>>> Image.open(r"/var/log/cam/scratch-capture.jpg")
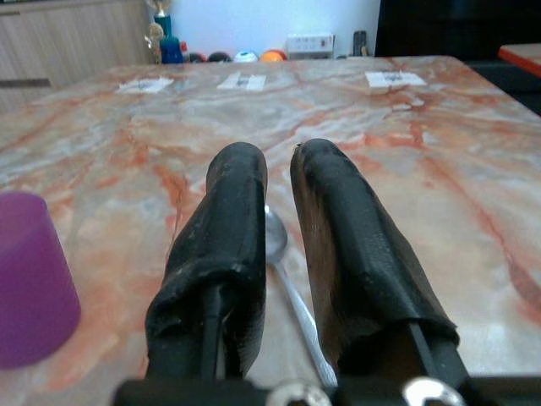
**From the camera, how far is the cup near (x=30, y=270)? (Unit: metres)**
0.176

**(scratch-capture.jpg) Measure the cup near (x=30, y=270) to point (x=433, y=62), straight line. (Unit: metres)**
0.867

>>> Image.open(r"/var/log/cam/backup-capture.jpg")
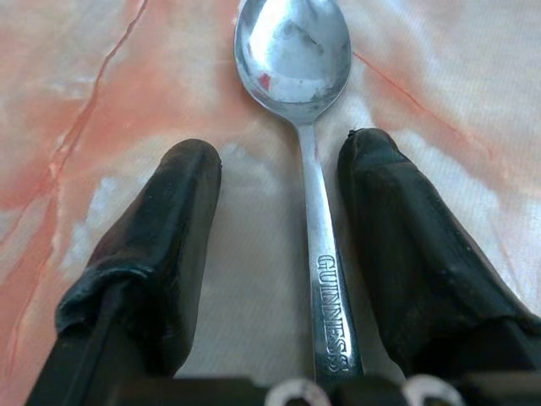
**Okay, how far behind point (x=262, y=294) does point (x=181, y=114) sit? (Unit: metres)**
0.033

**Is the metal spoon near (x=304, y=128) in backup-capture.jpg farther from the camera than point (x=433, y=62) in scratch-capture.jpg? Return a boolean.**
false

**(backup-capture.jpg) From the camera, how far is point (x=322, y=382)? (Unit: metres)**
0.067

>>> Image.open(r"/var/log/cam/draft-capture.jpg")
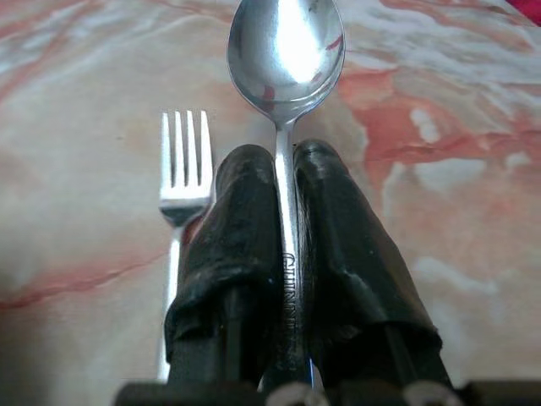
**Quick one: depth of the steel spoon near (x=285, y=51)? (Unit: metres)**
0.114

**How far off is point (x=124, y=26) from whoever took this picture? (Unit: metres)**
0.254

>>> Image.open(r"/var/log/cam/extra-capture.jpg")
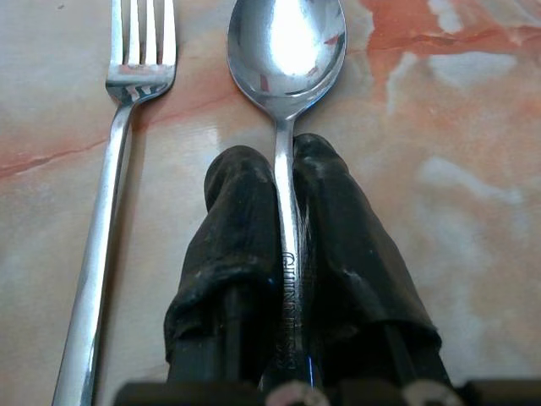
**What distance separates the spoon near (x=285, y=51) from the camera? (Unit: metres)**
0.120

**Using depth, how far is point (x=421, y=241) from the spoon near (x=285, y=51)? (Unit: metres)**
0.078

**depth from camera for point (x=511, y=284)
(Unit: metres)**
0.091

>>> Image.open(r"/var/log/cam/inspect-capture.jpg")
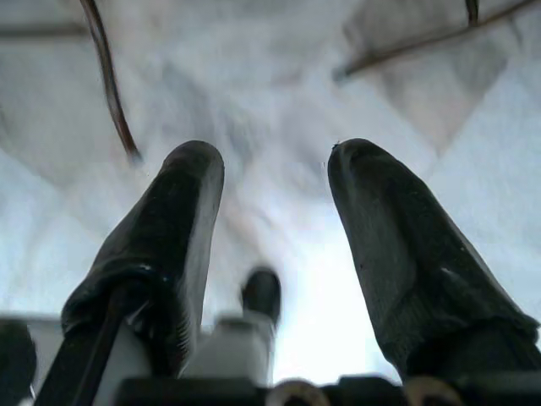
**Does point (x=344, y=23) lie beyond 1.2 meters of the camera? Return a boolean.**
false

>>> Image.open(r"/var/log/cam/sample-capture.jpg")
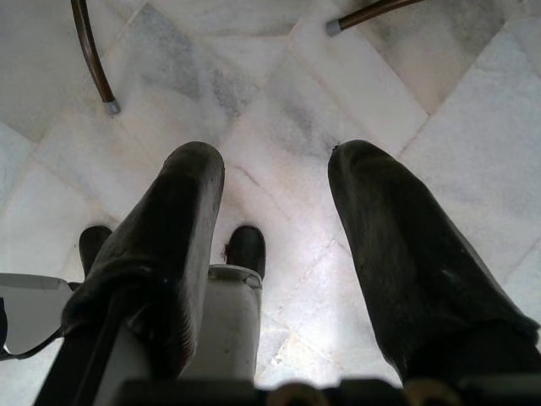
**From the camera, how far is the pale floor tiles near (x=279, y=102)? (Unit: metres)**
0.648

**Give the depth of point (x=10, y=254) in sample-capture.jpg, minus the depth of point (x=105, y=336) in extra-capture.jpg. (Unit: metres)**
0.549

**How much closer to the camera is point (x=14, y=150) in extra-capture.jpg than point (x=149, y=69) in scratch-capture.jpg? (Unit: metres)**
0.793

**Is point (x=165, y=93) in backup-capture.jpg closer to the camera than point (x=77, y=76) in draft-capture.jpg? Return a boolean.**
true

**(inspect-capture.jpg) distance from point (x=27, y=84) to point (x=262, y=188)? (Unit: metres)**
0.629

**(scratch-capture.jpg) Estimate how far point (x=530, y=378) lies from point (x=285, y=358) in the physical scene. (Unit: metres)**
0.157

